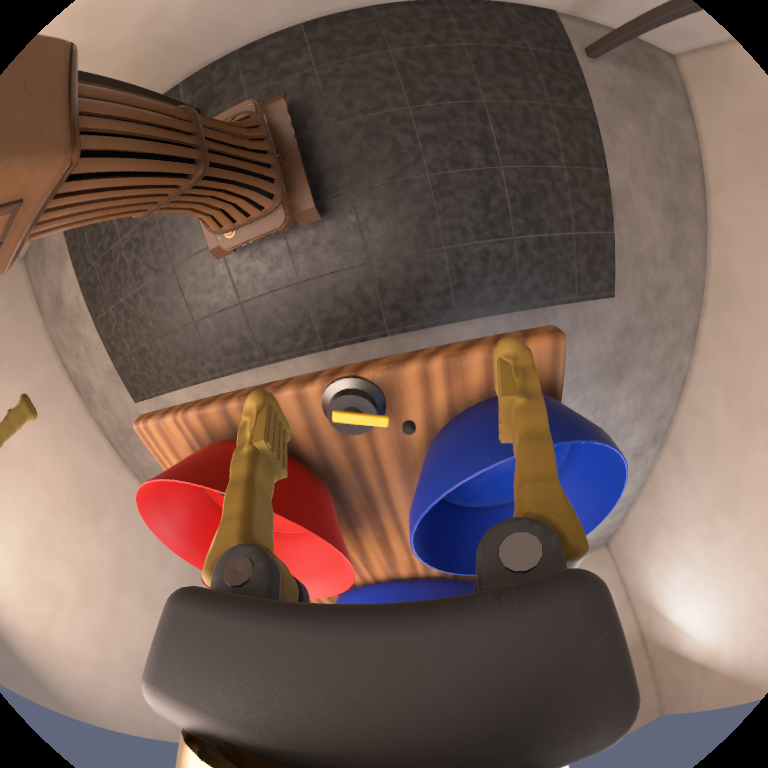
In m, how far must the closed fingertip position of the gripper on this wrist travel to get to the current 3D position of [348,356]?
1.216

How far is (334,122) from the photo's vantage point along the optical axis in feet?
2.630

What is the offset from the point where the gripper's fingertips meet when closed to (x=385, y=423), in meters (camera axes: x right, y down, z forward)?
(0.002, 0.045, 0.215)

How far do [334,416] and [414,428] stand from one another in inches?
3.74

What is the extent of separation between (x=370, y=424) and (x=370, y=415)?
12 millimetres

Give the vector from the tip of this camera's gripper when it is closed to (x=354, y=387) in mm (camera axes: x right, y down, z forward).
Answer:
(-42, 3, 290)

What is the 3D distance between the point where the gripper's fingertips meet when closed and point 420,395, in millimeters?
315

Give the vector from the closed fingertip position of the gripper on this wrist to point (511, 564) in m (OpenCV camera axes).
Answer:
(0.024, 0.032, -0.090)

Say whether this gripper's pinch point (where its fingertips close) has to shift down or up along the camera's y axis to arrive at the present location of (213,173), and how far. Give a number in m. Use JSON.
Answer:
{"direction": "up", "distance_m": 0.490}

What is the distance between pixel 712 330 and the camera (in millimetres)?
1013

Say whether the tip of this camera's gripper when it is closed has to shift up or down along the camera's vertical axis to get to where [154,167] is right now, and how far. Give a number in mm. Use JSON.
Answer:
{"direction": "up", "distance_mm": 379}

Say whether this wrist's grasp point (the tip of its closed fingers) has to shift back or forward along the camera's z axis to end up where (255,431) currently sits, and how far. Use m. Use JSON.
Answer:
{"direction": "back", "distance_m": 0.026}

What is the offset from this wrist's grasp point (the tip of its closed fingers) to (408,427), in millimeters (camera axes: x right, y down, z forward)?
(28, 48, 203)

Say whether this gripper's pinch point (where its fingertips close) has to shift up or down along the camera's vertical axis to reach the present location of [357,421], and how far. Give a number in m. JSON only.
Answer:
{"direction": "down", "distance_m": 0.042}

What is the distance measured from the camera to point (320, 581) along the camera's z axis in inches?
21.51

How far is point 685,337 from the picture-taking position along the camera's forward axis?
1.186m

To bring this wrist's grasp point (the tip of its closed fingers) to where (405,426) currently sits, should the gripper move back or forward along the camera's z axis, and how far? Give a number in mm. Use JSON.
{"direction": "forward", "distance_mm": 205}

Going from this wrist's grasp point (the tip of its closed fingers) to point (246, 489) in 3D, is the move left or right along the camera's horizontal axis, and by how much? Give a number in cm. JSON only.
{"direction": "left", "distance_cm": 4.4}

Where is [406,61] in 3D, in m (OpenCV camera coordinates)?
(0.086, -1.232, 0.647)
